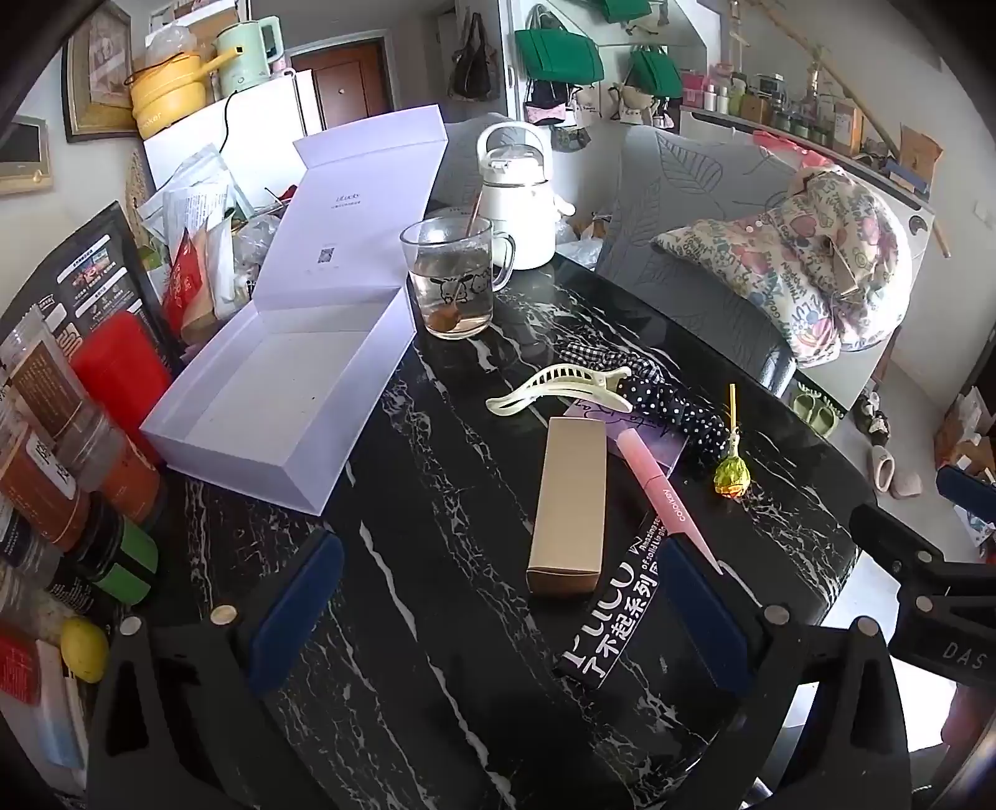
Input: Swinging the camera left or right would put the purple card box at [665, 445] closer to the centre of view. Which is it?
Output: right
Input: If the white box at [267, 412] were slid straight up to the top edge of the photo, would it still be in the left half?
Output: yes
